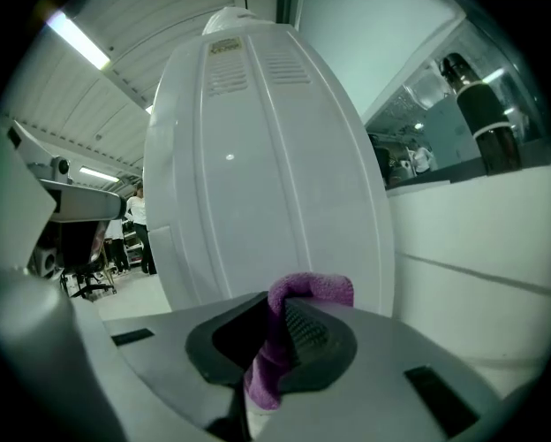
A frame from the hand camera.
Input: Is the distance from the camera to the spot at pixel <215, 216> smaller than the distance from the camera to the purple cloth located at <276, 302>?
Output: no
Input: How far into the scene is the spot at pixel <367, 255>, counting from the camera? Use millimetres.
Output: 122 mm
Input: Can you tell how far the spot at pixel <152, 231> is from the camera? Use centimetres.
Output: 11 cm
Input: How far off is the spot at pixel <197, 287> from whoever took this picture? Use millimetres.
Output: 115 mm
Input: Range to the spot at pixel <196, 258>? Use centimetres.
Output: 12 cm
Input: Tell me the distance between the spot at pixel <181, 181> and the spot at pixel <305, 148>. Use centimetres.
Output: 13 cm
